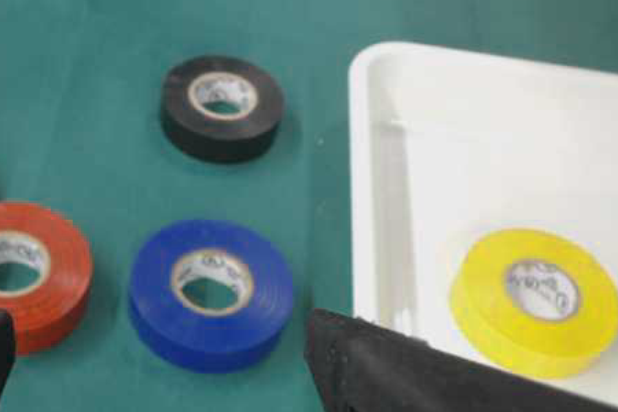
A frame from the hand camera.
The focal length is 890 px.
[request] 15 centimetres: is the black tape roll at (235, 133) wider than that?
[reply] nope
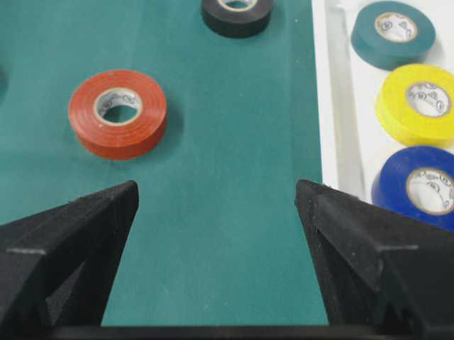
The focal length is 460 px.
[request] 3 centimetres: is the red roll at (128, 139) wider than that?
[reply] yep
